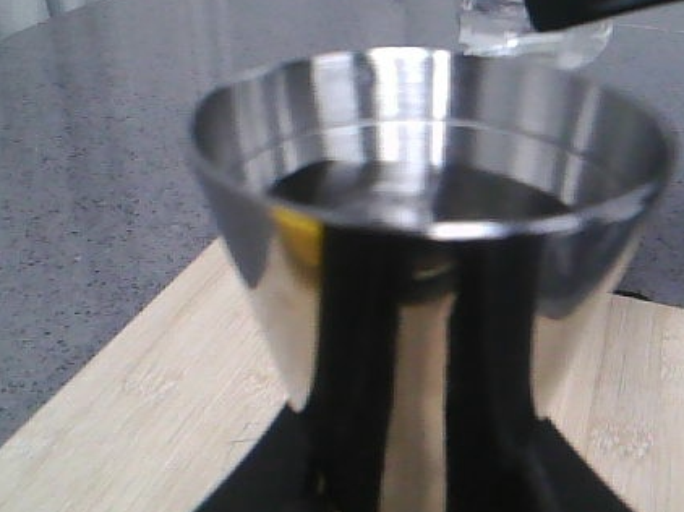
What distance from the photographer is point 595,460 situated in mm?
260

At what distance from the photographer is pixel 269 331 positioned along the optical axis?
0.076 meters

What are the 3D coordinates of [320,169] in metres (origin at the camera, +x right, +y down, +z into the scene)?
(-0.003, -0.010, 0.094)

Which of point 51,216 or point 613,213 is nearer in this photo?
point 613,213

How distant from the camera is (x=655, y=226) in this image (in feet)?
1.369

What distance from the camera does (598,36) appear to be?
23.6 cm

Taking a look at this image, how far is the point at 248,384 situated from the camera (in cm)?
29.1

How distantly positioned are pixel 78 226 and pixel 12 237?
0.030 metres

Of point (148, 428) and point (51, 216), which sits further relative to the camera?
point (51, 216)

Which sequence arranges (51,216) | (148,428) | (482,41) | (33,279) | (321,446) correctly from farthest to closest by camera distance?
(51,216), (33,279), (148,428), (482,41), (321,446)

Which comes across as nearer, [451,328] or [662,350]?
[451,328]

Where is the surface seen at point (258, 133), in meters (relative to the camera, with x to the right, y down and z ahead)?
(-0.009, -0.013, 0.087)

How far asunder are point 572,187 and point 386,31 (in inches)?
24.91

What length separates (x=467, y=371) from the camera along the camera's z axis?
0.221ft

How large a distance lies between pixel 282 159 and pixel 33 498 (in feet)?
0.649

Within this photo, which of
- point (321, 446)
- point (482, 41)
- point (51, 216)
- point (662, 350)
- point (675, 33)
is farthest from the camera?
point (675, 33)

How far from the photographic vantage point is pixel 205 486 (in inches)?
9.98

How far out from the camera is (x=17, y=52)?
24.55 inches

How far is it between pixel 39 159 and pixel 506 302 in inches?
18.00

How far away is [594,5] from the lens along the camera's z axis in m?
0.195

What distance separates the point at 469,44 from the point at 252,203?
7.68 inches

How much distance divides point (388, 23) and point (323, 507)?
666mm

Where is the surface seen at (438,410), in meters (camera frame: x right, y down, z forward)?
(0.009, 0.014, 0.072)
